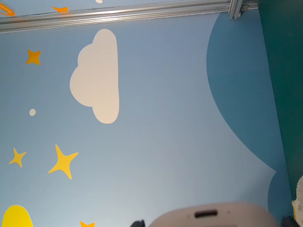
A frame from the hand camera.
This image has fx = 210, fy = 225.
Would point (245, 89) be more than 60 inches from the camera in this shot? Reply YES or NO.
NO
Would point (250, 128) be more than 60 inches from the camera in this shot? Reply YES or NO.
NO
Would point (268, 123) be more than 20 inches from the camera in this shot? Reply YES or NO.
YES
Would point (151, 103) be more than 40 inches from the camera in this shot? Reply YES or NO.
NO
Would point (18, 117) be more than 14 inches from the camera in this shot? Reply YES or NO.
YES
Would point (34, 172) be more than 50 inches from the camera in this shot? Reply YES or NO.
NO
